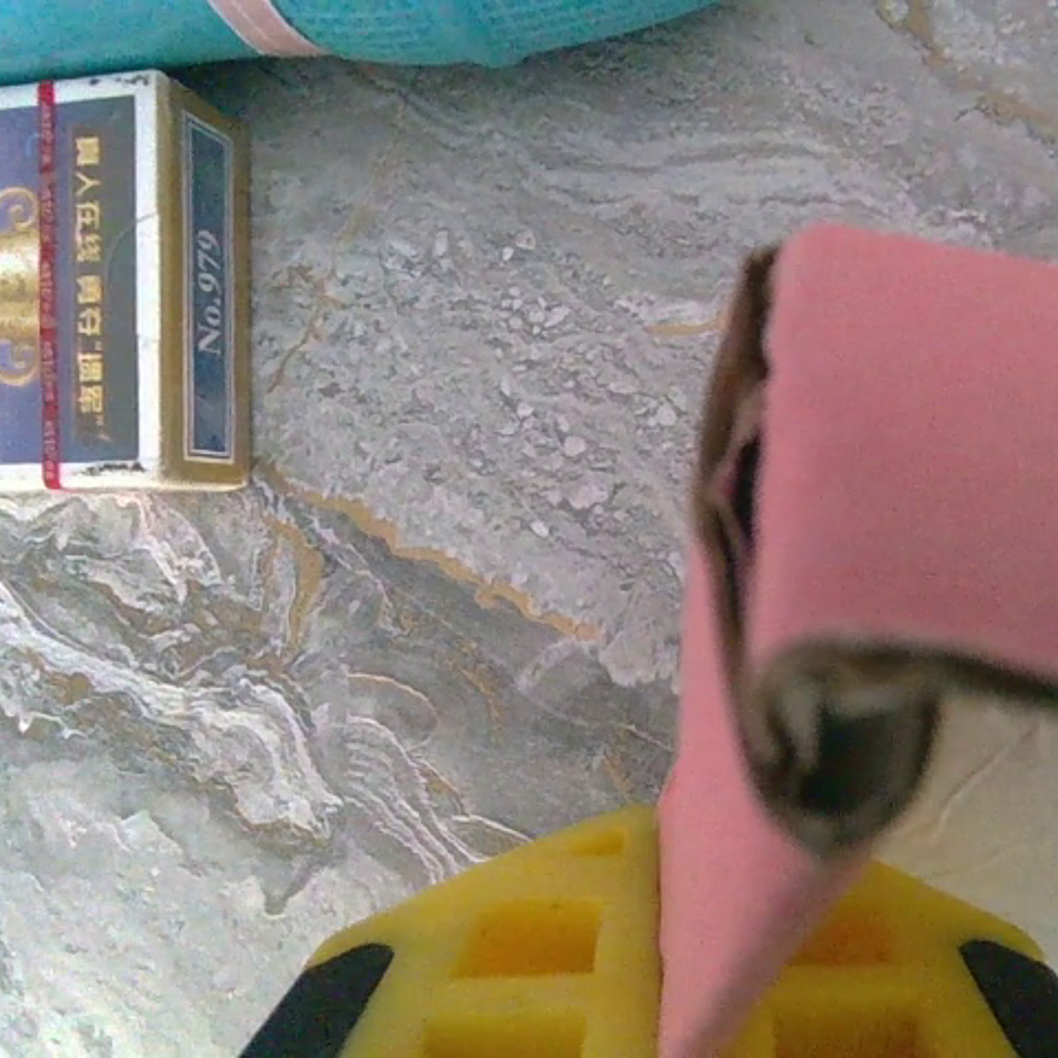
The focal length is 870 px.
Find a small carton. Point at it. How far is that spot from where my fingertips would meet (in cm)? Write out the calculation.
Where the fingertips would meet: at (673, 855), depth ≈ 9.3 cm
Small carton: at (93, 188), depth ≈ 12.4 cm
Forward = object depth − fingertip depth = 12.4 − 9.3 = 3.1 cm
Right of the fingertips ≈ -8.4 cm
Down from the fingertips ≈ -8.5 cm
Total distance = √(forward² + right² + down²) = √(3.1² + (-8.4)² + (-8.5)²) = 12.3 cm
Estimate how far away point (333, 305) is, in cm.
13.8
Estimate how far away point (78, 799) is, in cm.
14.9
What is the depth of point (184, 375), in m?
0.126
